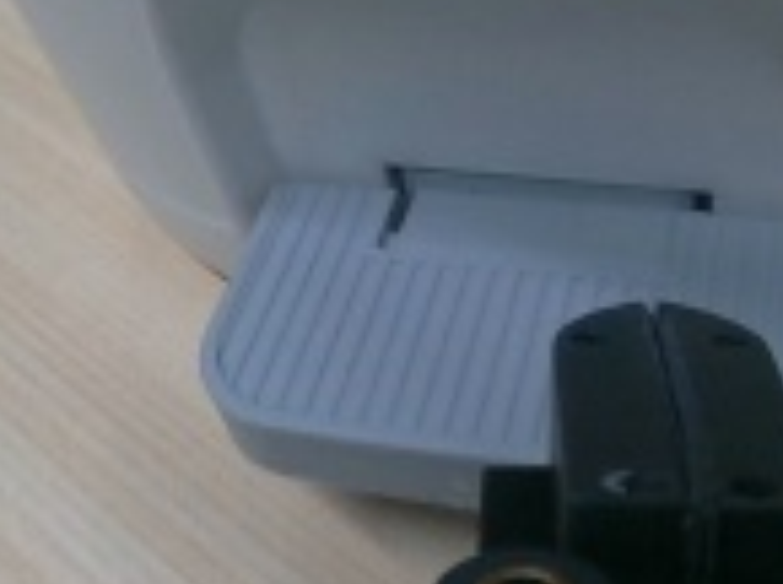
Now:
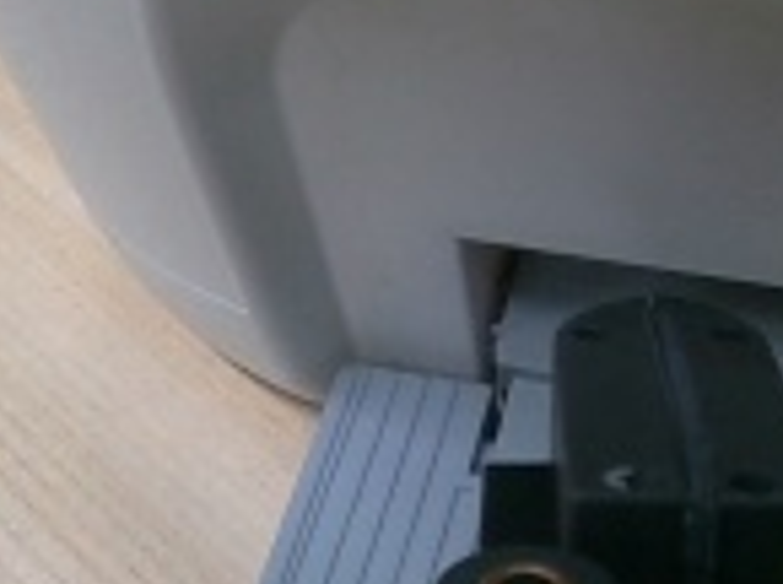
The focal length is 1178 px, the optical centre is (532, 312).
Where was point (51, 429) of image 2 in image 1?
[94, 338]
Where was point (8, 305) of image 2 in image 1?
[55, 250]
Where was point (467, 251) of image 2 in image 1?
[389, 174]
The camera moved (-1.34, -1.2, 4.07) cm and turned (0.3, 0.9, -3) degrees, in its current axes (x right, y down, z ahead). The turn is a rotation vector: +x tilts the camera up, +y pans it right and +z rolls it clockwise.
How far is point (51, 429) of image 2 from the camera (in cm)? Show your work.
Same point in image 1: (94, 338)
Lens distortion: small
Corrected for the turn = (94, 338) rotated by (-0.3, -0.9, 3) degrees = (72, 321)
Disparity in y = 321 - 429 = -108 px
Pixels from centre = 321 - 312 = 9 px
Depth = (focal length · move down - pixels from centre · move ahead) / disparity = (1178 · (-1.2) - 9 · 4.07) / (-108) = (-1413.6 - 36.63) / (-108) = -1450.23 / (-108) = 13.4 cm
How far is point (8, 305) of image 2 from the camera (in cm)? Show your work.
Same point in image 1: (55, 250)
Lens distortion: small
Corrected for the turn = (55, 250) rotated by (-0.3, -0.9, 3) degrees = (37, 230)
Disparity in y = 230 - 305 = -75 px
Pixels from centre = 230 - 312 = -82 px
Depth = (focal length · move down - pixels from centre · move ahead) / disparity = (1178 · (-1.2) - (-82) · 4.07) / (-75) = (-1413.6 - (-333.74)) / (-75) = -1079.86 / (-75) = 14.4 cm
